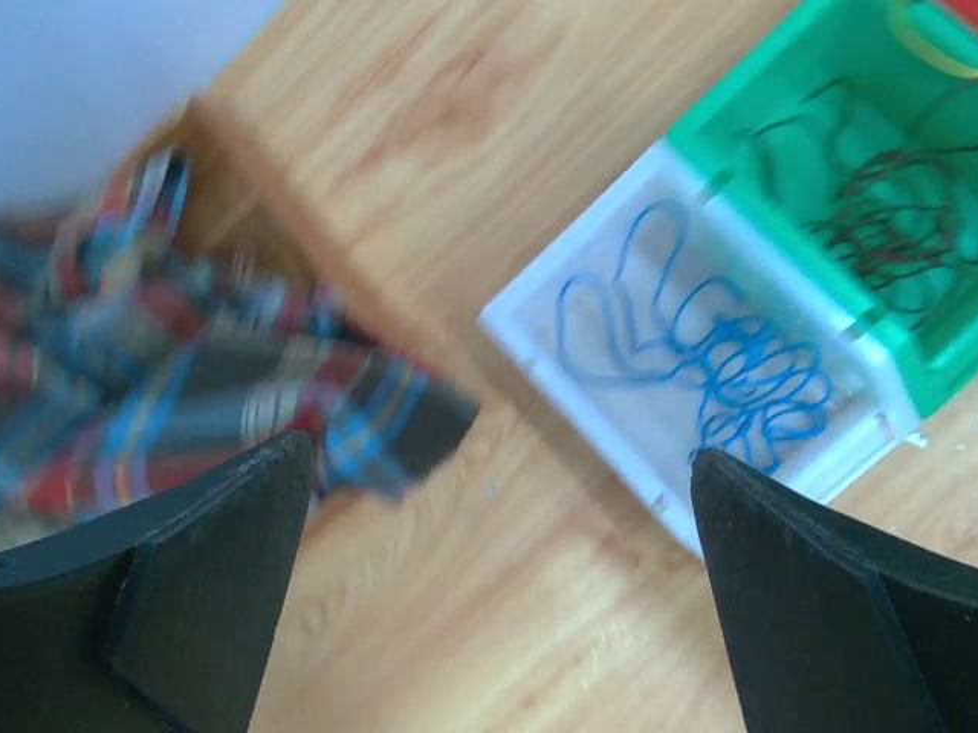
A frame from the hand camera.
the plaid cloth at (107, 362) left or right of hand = left
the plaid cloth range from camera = 313 mm
